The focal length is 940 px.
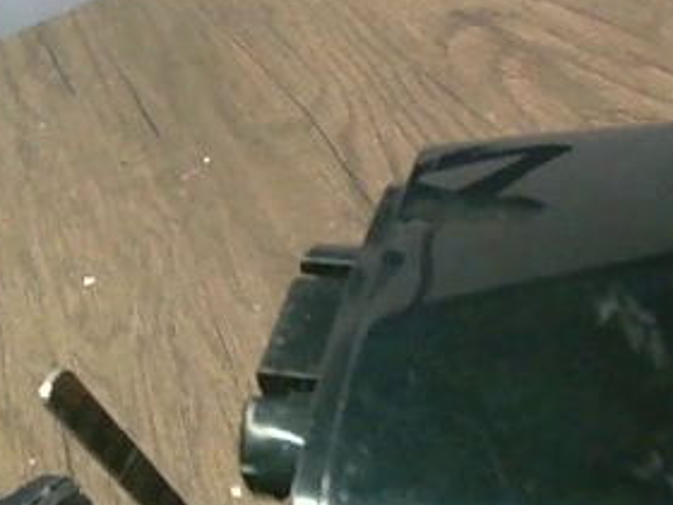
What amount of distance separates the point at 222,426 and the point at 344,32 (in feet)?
0.82

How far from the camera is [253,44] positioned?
52.2cm

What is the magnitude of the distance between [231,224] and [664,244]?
1.172 ft

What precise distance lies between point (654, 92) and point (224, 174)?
0.20 meters

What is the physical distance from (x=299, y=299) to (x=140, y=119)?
1.453ft

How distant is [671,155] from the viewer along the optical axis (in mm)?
65

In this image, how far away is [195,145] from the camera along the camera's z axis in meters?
0.46

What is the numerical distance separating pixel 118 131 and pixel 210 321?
16.4 cm

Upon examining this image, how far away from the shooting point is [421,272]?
0.06m

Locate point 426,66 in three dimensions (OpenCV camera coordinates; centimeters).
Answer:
(4.4, -9.1, 45.5)

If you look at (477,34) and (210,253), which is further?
(477,34)

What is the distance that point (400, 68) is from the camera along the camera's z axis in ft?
1.51

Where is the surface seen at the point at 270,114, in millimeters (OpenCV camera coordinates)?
(-31, -67, 464)

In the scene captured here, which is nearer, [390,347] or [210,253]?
[390,347]

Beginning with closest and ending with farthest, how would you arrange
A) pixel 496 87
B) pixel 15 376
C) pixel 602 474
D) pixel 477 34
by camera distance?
1. pixel 602 474
2. pixel 15 376
3. pixel 496 87
4. pixel 477 34

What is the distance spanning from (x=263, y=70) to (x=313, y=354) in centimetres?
44.8

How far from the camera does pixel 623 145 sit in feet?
0.22

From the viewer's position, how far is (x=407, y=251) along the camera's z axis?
2.57 inches

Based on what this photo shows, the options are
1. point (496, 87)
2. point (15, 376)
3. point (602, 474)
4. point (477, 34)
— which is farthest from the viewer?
point (477, 34)

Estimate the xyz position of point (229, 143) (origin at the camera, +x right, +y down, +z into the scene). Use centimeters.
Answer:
(-4.9, -5.2, 45.7)

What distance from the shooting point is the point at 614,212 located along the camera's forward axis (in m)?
0.06

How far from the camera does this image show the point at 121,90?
0.53 metres

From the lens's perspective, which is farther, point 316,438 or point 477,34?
point 477,34
